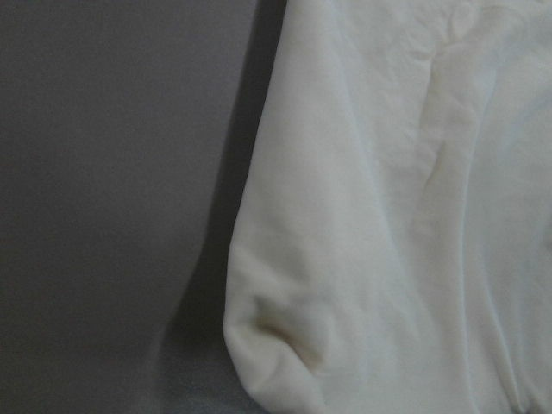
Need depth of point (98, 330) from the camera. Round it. 14 cm
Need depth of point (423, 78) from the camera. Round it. 19 cm
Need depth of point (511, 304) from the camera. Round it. 22 cm
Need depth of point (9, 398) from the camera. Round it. 13 cm
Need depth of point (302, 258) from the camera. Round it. 15 cm
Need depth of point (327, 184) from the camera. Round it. 16 cm
